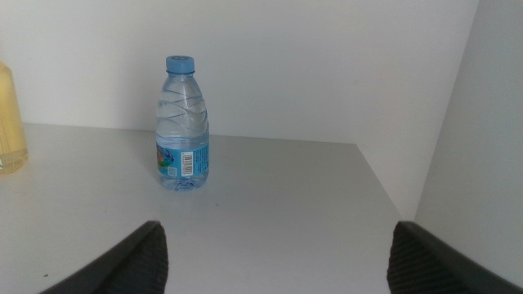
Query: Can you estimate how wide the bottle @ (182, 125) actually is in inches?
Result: 2.5
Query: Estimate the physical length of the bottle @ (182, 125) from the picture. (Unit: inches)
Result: 6.8
